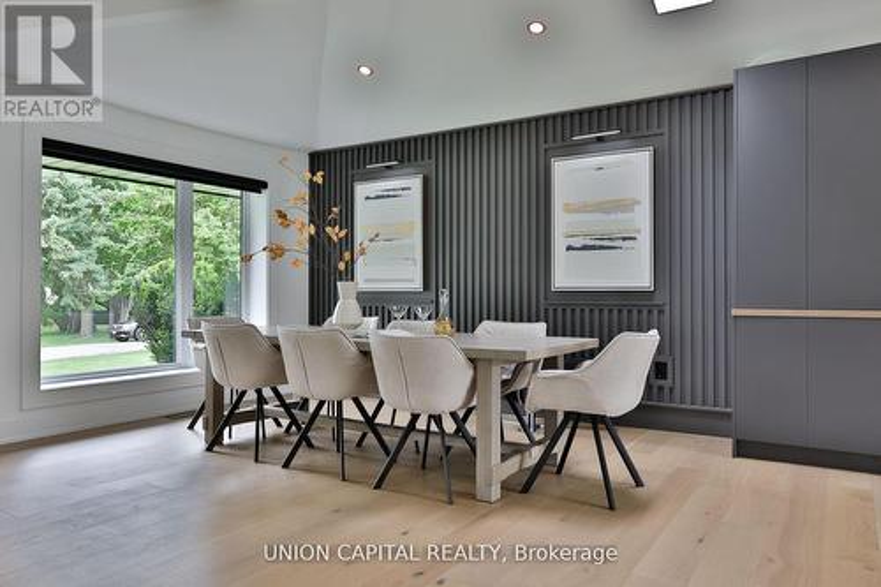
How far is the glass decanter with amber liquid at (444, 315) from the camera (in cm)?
361.1
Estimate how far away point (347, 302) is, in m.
4.05
